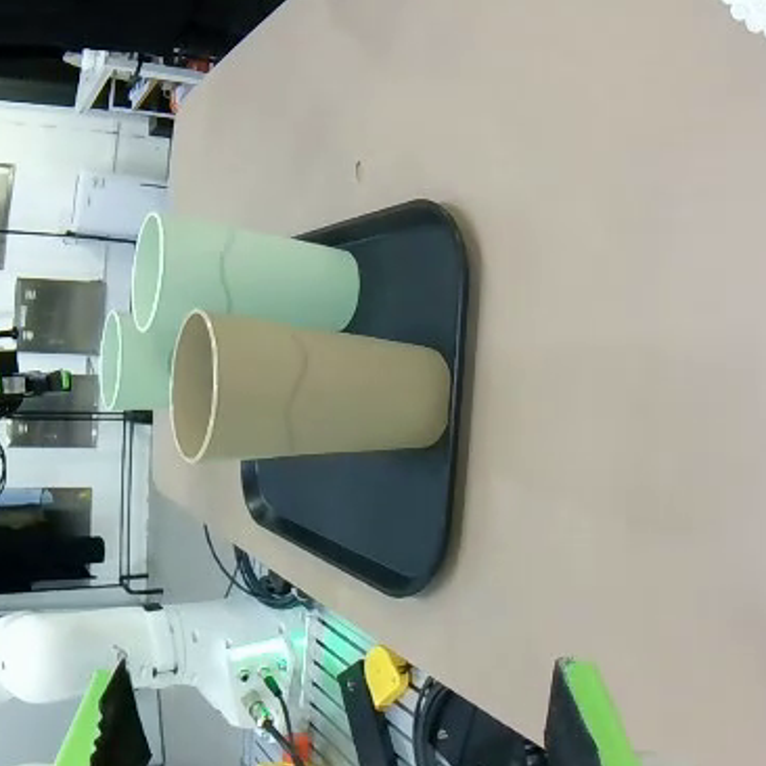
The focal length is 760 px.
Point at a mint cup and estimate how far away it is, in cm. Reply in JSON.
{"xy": [191, 264], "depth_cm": 48.9}
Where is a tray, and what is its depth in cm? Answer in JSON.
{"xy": [369, 513], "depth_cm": 54.9}
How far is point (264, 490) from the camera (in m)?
0.717
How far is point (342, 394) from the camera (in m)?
0.421
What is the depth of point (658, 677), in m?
0.325
